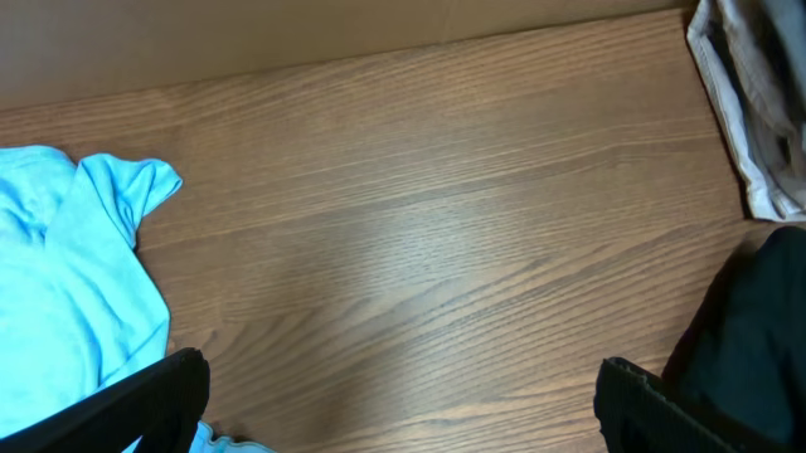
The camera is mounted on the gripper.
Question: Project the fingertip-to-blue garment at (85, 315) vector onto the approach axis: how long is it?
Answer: about 21.6 cm

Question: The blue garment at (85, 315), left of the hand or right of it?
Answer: left

